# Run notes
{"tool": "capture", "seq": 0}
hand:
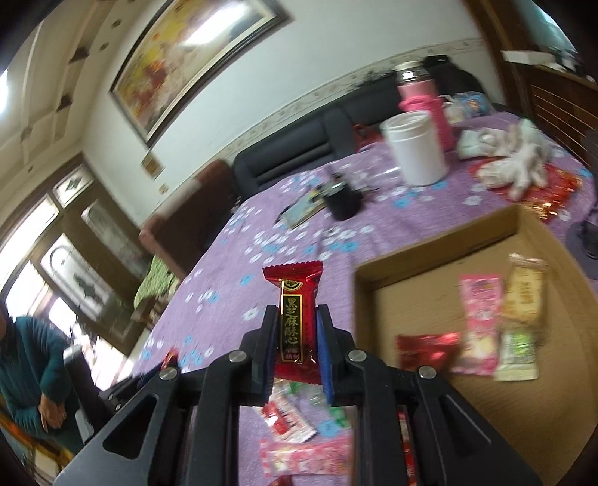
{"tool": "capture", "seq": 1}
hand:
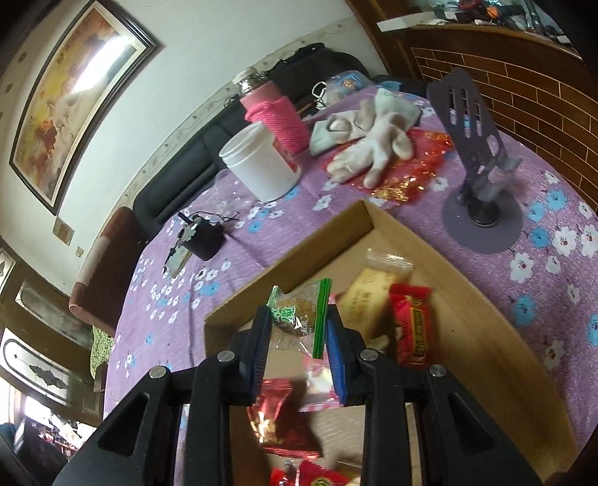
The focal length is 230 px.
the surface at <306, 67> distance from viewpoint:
101.8 centimeters
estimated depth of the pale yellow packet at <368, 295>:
16.1 centimeters
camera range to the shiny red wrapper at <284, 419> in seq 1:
13.4 centimeters
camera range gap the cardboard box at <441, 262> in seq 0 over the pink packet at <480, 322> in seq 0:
7.8 centimeters
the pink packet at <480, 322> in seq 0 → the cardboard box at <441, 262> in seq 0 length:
9.0 centimeters
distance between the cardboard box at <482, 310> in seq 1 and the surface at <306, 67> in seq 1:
143.3 centimeters
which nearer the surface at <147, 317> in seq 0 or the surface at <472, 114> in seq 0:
The surface at <472, 114> in seq 0
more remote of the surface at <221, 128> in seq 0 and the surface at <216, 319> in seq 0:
The surface at <221, 128> in seq 0
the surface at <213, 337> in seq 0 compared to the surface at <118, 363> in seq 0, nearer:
The surface at <213, 337> in seq 0
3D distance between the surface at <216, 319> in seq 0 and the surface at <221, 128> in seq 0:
182.3 centimeters
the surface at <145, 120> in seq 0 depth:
169.4 centimeters
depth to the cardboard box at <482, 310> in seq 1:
10.1 centimeters
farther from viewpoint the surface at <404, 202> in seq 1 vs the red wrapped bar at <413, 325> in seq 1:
The surface at <404, 202> in seq 1
